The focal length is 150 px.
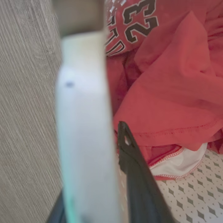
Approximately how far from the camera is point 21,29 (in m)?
0.223

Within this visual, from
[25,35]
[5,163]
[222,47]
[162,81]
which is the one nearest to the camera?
[162,81]

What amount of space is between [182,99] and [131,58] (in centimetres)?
6.5

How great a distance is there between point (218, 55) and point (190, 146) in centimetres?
9.6

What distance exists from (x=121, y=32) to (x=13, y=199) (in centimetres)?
32.4

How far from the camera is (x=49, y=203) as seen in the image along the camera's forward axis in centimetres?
28.2

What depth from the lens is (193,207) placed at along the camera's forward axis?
15.7 centimetres

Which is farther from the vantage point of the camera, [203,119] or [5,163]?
[5,163]

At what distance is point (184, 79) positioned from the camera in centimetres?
10.7

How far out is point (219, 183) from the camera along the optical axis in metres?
0.171

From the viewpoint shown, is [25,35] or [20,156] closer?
[25,35]

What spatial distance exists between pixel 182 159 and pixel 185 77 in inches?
4.34

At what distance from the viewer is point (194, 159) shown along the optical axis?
0.183m

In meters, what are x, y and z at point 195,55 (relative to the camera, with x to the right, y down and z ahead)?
(0.060, -0.040, 0.105)

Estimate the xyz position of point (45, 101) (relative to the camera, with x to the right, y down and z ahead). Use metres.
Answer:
(-0.106, -0.017, 0.244)

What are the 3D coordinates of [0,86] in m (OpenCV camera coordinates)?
(-0.169, -0.038, 0.230)

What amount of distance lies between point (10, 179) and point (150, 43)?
304mm

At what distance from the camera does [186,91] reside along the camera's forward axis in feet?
0.389

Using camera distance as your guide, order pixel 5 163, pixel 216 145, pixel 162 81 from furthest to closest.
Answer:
1. pixel 5 163
2. pixel 216 145
3. pixel 162 81

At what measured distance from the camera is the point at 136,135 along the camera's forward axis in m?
0.149

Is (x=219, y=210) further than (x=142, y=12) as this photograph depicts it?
Yes

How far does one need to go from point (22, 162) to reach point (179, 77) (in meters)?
0.274

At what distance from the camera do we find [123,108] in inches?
5.58
